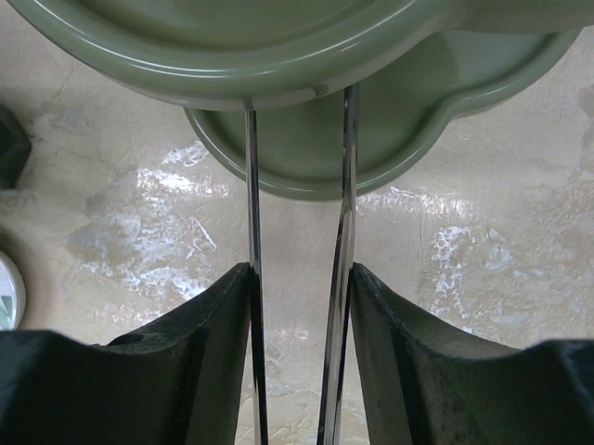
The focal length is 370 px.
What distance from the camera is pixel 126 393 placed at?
0.051 metres

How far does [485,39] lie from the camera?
20.5cm

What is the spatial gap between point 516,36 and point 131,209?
249mm

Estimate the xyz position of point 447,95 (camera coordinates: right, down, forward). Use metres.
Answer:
(0.082, -0.076, 0.206)

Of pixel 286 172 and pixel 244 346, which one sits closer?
pixel 244 346

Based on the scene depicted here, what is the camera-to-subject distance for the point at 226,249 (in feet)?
0.744

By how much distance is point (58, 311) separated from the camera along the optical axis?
235mm

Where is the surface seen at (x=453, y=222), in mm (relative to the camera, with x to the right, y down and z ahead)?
(90, -3, 219)

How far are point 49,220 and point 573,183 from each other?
32.4 centimetres

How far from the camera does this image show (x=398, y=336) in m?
0.078

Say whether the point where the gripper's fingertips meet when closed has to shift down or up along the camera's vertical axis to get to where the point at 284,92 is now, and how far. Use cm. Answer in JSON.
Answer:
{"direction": "up", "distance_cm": 5.2}

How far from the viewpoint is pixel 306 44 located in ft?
0.277

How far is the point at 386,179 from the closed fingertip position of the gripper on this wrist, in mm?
90

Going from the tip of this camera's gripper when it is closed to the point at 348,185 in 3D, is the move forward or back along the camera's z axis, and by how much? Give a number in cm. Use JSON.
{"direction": "forward", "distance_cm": 4.8}

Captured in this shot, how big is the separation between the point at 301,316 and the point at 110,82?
187 mm

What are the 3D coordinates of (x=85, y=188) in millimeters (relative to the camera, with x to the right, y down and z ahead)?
(-138, -25, 229)

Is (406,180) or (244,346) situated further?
(406,180)

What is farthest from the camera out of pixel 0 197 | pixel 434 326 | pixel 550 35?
pixel 0 197

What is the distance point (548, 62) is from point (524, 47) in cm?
1.5

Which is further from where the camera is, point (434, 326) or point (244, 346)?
point (244, 346)

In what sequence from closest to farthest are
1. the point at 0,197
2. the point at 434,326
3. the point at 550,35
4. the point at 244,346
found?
1. the point at 434,326
2. the point at 244,346
3. the point at 550,35
4. the point at 0,197

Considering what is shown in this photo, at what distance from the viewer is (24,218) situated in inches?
9.13

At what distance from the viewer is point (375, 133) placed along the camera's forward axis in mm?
211

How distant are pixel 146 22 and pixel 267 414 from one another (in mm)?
223

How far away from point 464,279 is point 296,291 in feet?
0.336

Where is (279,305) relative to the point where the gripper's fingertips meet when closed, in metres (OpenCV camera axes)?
(-0.014, 0.030, 0.078)

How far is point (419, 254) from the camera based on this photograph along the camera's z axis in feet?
0.725
